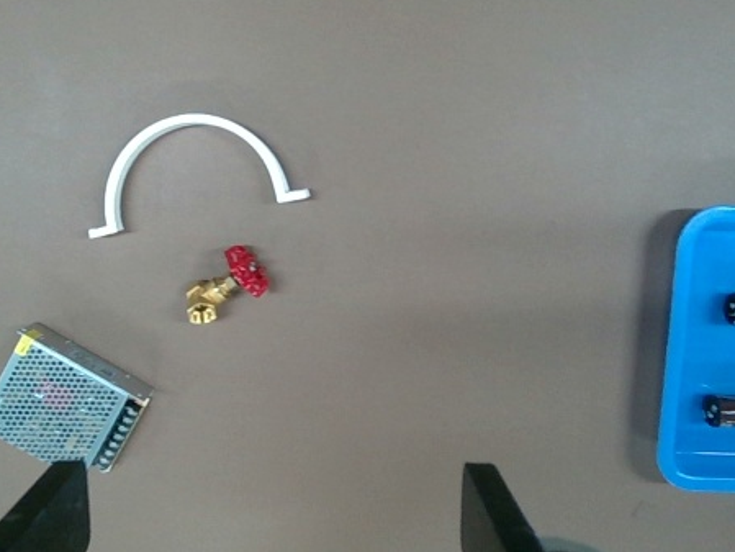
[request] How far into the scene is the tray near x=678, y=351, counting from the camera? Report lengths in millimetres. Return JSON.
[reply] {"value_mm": 593}
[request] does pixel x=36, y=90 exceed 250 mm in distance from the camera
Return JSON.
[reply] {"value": true}
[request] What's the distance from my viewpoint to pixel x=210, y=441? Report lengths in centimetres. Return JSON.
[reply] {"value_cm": 60.7}
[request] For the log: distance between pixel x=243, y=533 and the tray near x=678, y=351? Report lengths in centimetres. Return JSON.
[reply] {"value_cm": 44.3}
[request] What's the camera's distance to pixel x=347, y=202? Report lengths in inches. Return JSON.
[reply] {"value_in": 23.0}
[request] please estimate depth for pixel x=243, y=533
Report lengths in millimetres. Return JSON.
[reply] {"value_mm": 623}
